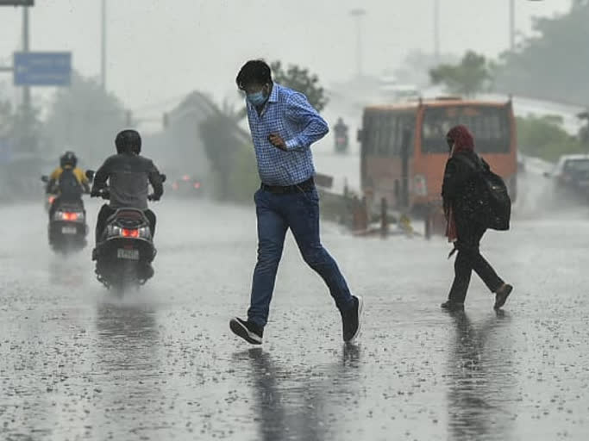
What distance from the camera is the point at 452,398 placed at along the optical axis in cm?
965

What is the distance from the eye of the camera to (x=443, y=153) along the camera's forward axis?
146ft

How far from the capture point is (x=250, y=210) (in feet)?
184

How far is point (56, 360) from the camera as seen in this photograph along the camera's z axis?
1171cm

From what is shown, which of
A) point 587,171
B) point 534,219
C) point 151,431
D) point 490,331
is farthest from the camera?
point 587,171

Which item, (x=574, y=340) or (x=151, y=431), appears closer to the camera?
(x=151, y=431)

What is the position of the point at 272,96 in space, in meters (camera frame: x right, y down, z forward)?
(-0.14, -0.78, 12.23)

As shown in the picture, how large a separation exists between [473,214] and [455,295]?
2.25 feet

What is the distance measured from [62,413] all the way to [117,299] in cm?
815

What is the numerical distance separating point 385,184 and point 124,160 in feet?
99.4

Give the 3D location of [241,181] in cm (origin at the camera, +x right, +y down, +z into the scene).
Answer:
(-195, -145, 7218)

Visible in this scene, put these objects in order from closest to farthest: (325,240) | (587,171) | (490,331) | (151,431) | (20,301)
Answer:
(151,431), (490,331), (20,301), (325,240), (587,171)

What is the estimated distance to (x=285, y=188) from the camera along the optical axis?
1237 cm

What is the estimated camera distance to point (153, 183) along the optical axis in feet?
57.9

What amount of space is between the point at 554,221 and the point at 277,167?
93.1ft

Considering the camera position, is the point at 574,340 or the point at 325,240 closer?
the point at 574,340

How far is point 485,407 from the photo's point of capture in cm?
928

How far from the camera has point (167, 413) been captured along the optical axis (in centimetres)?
921

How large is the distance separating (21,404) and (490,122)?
119ft

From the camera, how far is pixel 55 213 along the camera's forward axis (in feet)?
83.4

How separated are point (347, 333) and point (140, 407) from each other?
11.0 feet

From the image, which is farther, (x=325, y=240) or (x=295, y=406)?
(x=325, y=240)

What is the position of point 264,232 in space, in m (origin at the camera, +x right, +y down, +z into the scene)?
(-0.19, 0.07, 12.48)
